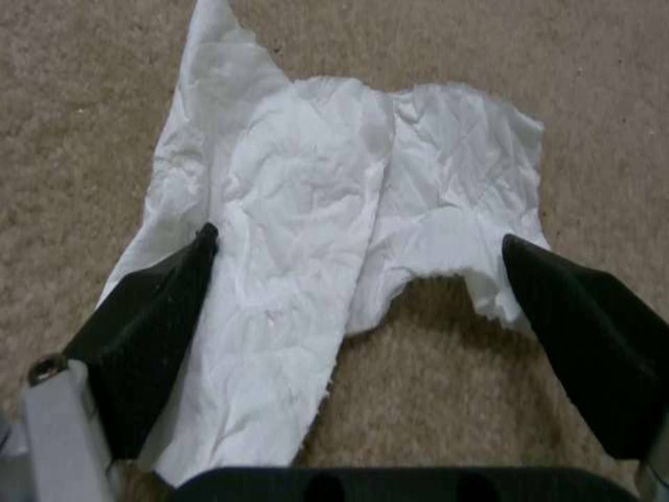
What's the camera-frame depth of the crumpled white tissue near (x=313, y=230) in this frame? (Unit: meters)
About 0.120 m from the camera.

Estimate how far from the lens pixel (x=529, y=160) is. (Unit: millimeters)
Roughly 141 mm.

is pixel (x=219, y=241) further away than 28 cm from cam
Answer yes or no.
No

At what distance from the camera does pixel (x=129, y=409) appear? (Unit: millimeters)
Close to 74 mm.

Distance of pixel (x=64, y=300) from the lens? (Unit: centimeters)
Approximately 10.5 cm.

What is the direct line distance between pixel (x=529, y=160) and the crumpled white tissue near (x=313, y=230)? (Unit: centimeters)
Approximately 9.4 cm.

